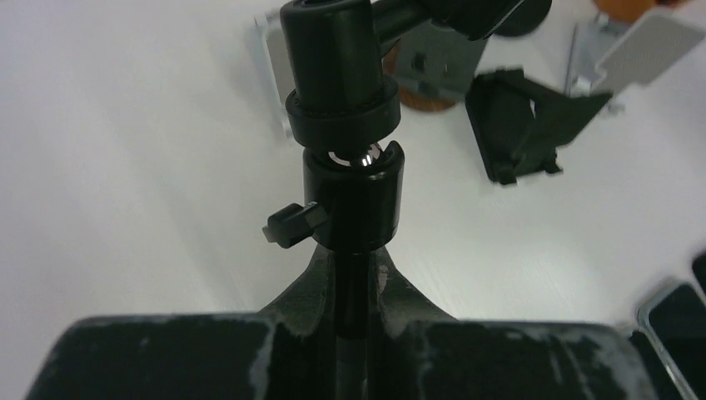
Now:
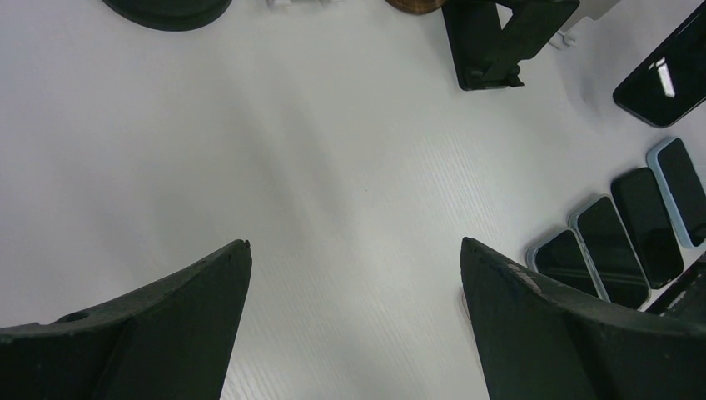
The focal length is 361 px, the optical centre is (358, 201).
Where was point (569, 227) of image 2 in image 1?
[638, 324]
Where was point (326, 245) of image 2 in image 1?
hidden
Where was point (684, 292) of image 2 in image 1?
out of view
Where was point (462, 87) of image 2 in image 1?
[492, 182]
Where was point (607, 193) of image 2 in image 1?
[688, 278]
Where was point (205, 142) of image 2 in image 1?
[228, 278]
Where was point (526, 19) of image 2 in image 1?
[551, 118]
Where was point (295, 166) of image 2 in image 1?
hidden
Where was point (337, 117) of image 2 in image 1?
hidden
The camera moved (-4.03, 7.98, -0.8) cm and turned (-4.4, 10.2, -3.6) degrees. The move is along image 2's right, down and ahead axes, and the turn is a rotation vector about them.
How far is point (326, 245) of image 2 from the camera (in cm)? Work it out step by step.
In image 1: hidden, so can't triangulate
Depth ≈ 31.3 cm
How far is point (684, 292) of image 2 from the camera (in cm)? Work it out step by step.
In image 1: out of view, so can't triangulate
Depth ≈ 48.7 cm
